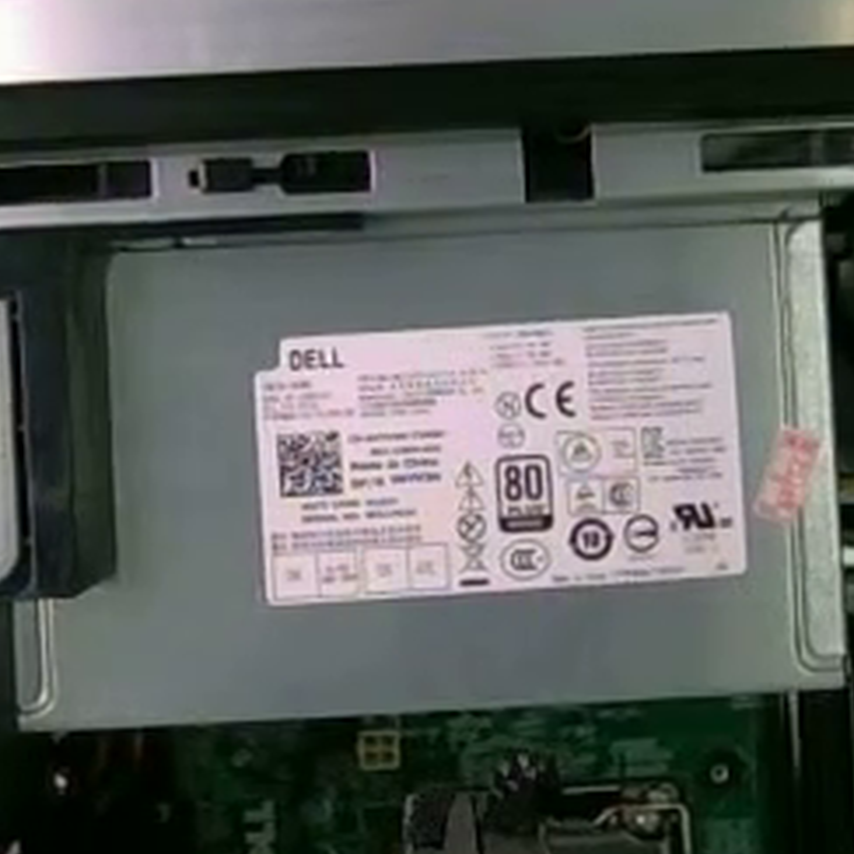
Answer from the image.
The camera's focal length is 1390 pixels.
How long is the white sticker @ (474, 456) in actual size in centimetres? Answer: 7.7
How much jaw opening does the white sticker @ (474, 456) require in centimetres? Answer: 4.3
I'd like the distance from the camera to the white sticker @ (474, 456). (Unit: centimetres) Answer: 22.2
